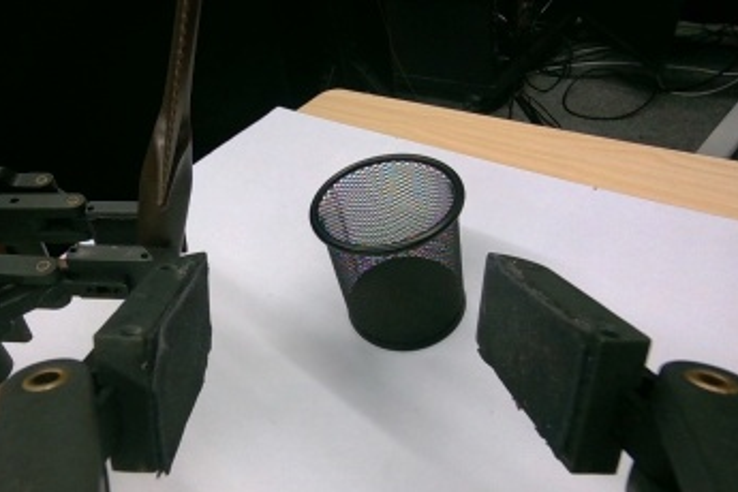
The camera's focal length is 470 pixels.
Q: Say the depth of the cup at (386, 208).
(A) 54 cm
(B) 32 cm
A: B
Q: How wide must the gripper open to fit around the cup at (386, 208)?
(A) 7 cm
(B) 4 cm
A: A
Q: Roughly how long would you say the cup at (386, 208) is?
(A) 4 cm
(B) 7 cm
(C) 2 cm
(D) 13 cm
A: D
